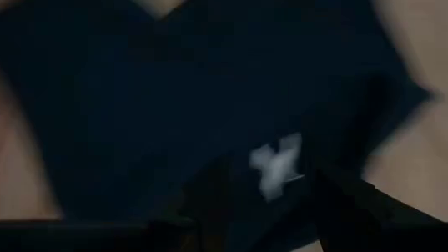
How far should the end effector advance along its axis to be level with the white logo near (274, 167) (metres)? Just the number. 0.092
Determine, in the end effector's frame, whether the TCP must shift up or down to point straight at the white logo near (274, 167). down
